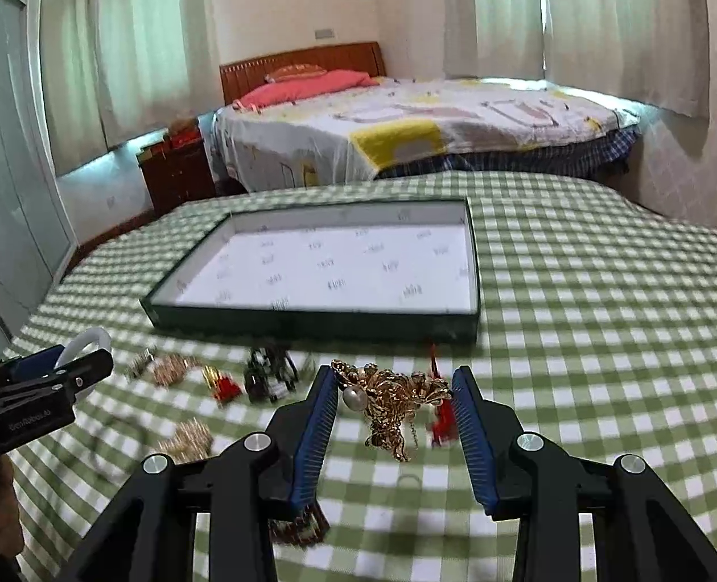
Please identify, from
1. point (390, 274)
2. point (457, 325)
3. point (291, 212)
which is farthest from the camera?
point (291, 212)

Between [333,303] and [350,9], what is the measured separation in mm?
3084

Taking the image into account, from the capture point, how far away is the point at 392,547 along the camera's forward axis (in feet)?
0.495

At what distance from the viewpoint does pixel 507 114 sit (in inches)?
36.17

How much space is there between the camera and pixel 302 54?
228.0cm

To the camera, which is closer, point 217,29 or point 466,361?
point 466,361

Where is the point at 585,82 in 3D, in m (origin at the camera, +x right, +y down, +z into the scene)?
(1.057, -1.012, 1.198)

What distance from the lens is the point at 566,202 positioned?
428 millimetres

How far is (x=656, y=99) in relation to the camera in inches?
37.15

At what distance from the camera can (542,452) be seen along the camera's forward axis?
0.063m

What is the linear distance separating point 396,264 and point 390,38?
2893mm

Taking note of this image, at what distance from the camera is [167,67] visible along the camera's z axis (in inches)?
71.71

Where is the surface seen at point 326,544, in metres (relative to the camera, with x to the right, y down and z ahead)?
(-0.021, 0.139, 0.156)

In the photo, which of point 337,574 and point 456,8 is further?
point 456,8

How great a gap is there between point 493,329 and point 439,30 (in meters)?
2.553

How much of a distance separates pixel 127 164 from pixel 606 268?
9.100 ft

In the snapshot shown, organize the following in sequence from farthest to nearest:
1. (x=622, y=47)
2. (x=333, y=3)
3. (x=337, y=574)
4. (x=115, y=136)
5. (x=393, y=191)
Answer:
(x=333, y=3) > (x=115, y=136) > (x=622, y=47) > (x=393, y=191) > (x=337, y=574)

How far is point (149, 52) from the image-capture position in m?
1.698

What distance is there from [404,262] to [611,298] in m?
0.216

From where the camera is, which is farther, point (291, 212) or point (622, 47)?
point (622, 47)

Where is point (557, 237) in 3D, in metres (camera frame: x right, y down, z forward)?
(0.238, -0.065, 0.370)

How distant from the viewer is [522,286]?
310 mm

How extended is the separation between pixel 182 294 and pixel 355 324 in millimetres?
240
